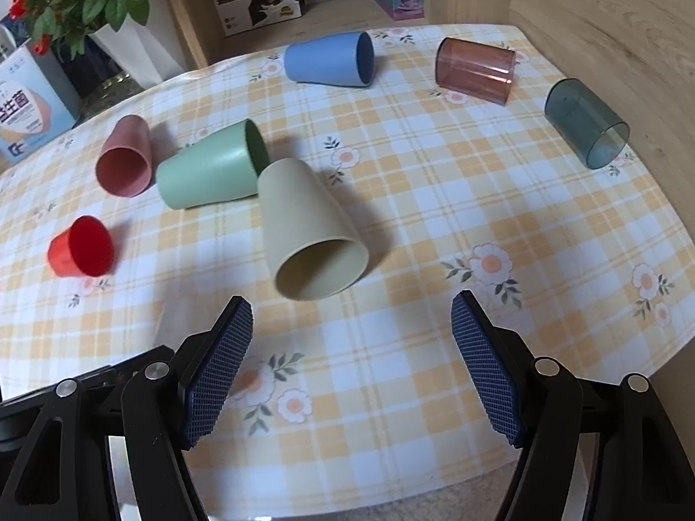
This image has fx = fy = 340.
How long does the beige cup @ (313, 230) measure from end to end? 118 mm
For a two-finger grasp, how wide is the beige cup @ (313, 230)? 62 mm
Estimate the distance between the camera and the brown translucent cup @ (472, 68). 358 mm
Compute the depth of the dark teal translucent cup @ (591, 128) in camera coordinates. 280 mm
